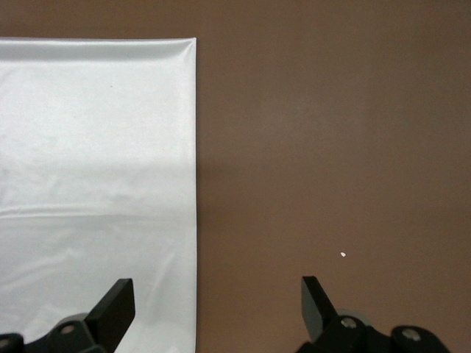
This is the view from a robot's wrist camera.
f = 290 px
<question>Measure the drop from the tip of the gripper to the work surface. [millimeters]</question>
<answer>Approximately 389 mm</answer>
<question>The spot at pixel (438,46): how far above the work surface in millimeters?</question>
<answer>Approximately 0 mm</answer>
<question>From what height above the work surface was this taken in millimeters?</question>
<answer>Approximately 545 mm</answer>
